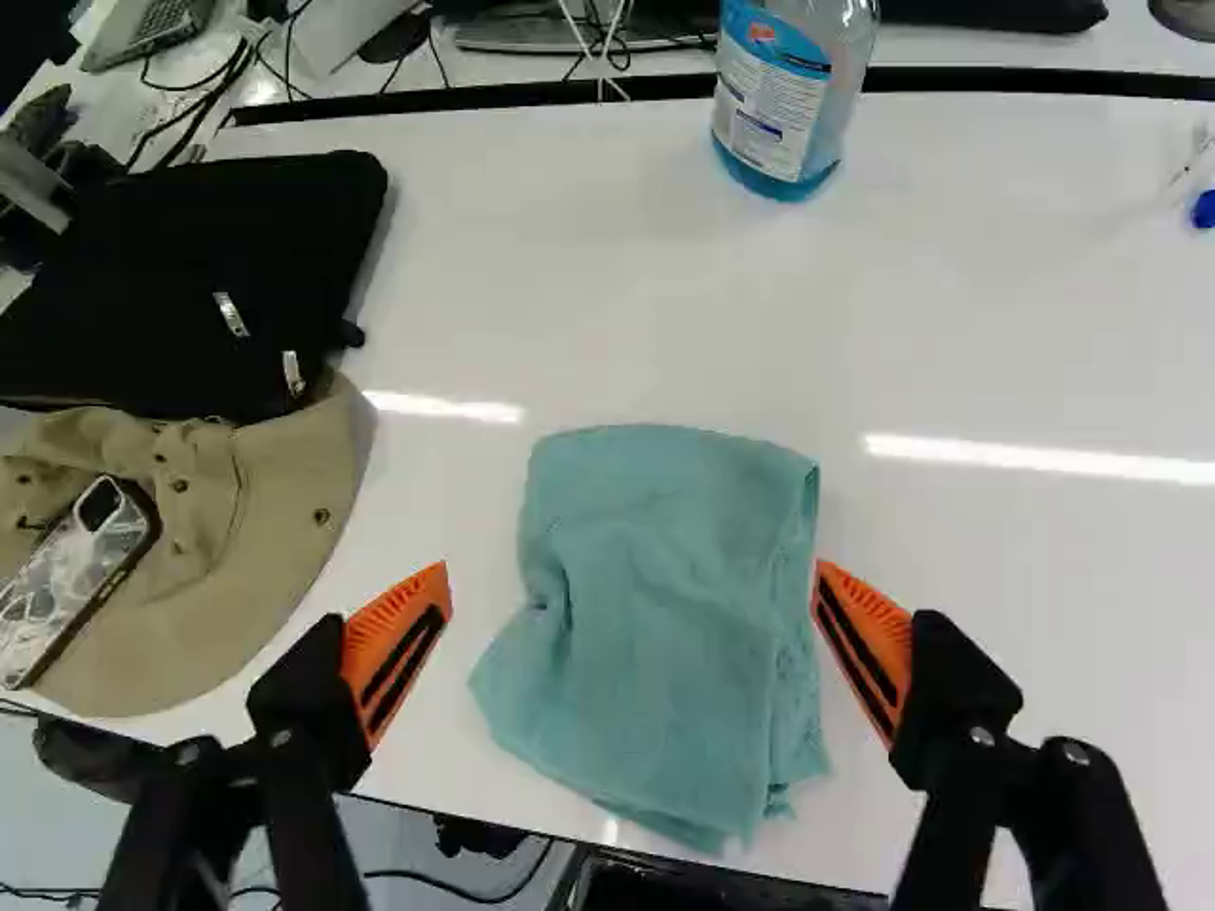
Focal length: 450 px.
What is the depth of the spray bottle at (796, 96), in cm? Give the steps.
Physical size ≈ 10.4 cm
Endpoints: (715, 91), (855, 101)
Size in the image = √((855 − 715)² + (101 − 91)²) = 140 px
Distance from the camera = focal length × physical size / size in the image = 450 × 10.4 / 140 = 33.4 cm
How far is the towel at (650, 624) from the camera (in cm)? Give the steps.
Physical size ≈ 17.4 cm
Endpoints: (525, 590), (816, 669)
Size in the image = √((816 − 525)² + (669 − 590)²) = 302 px
Distance from the camera = focal length × physical size / size in the image = 450 × 17.4 / 302 = 25.9 cm
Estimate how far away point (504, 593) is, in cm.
30.0
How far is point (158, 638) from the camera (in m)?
0.303
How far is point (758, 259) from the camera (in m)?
0.360
